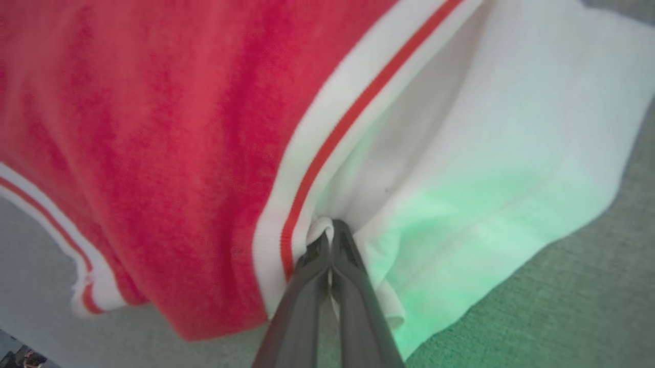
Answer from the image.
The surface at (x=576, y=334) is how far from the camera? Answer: 7.8 centimetres
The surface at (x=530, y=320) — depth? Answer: 8.2 centimetres
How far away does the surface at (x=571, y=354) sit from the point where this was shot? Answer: 7.8 centimetres
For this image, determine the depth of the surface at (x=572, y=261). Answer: 7.7 centimetres
